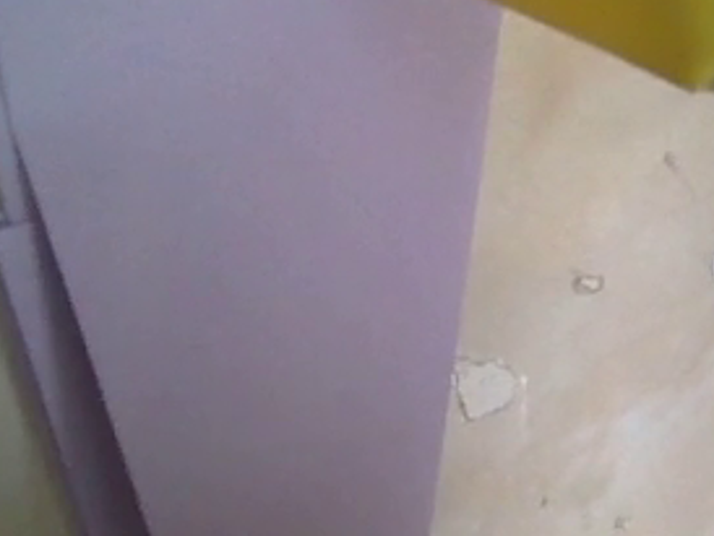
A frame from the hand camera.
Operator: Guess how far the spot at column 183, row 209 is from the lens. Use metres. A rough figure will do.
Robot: 0.08 metres
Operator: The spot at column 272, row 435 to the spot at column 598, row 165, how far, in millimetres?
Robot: 43 millimetres
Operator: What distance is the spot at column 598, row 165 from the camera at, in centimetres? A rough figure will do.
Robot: 10 centimetres
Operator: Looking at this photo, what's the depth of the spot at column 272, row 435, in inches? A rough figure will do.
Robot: 3 inches
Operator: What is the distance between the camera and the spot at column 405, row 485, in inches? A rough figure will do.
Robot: 4 inches
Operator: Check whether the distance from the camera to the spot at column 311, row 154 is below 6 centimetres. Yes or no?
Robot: no
